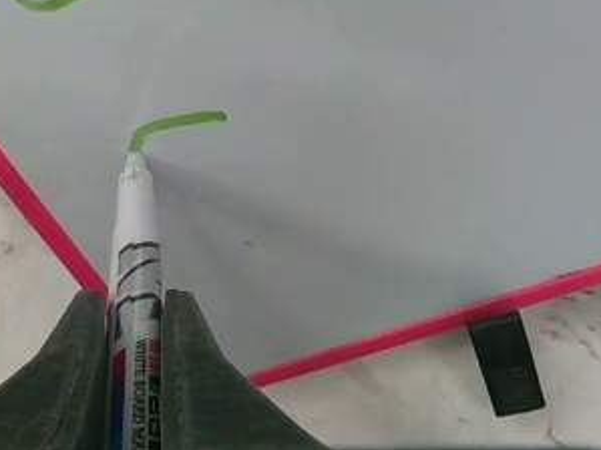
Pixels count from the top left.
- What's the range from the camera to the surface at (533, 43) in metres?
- about 0.174m
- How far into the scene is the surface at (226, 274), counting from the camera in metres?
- about 0.203m
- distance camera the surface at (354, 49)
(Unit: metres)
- about 0.169m
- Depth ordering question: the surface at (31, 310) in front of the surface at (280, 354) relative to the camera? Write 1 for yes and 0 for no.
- 0
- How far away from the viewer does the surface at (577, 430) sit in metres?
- about 0.231m
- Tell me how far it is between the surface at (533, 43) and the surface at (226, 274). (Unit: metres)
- about 0.089m
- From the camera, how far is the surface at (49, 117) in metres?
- about 0.170m
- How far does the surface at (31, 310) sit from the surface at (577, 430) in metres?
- about 0.181m
